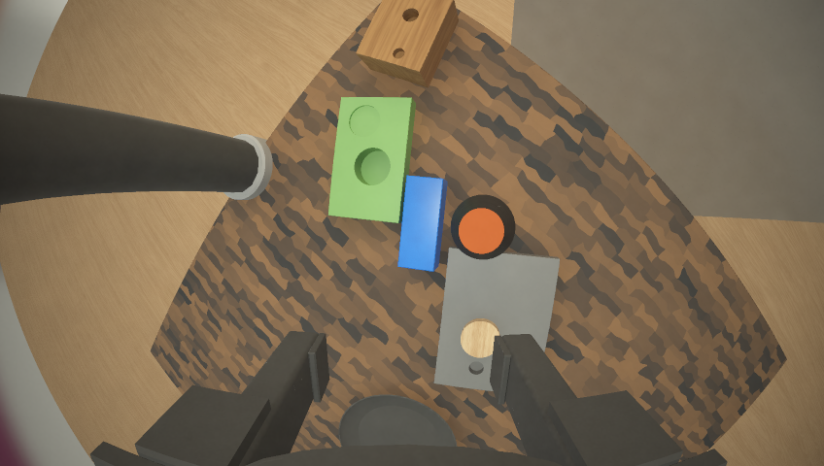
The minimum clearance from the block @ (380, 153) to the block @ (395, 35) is 0.023 m.
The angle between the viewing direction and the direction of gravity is 13°.
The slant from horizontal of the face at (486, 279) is 0°.
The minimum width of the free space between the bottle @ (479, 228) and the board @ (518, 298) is 0.004 m.
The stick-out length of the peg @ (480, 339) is 0.011 m.
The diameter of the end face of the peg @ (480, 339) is 0.043 m.
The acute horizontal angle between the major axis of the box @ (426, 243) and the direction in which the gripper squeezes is 85°.
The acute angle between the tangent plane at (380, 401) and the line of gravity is 62°.
